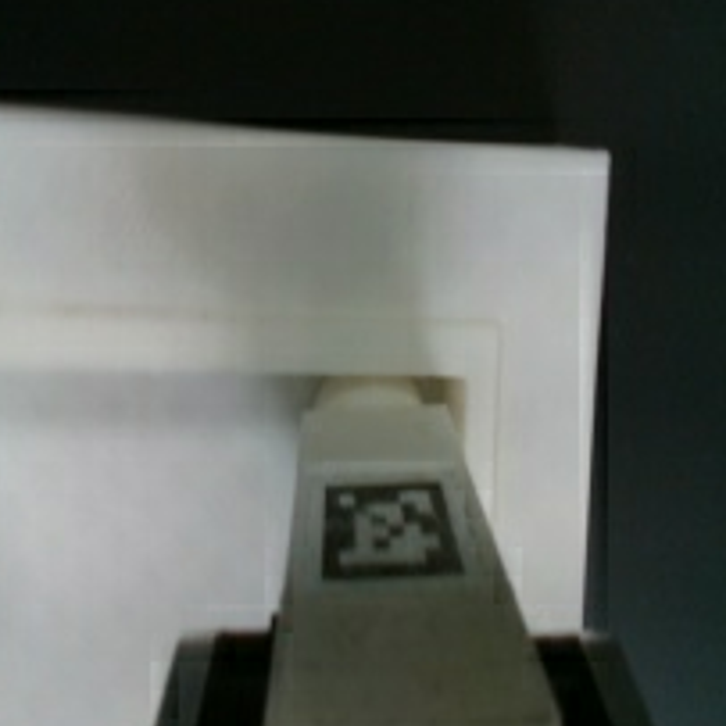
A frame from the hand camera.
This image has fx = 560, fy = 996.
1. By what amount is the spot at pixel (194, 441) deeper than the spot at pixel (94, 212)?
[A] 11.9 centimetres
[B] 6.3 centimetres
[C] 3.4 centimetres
C
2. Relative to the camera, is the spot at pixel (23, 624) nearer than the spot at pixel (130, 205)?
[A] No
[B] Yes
A
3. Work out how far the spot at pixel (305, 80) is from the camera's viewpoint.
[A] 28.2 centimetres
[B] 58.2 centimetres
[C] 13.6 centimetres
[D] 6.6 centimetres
C
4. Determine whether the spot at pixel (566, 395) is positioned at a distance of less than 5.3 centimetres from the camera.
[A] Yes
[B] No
B
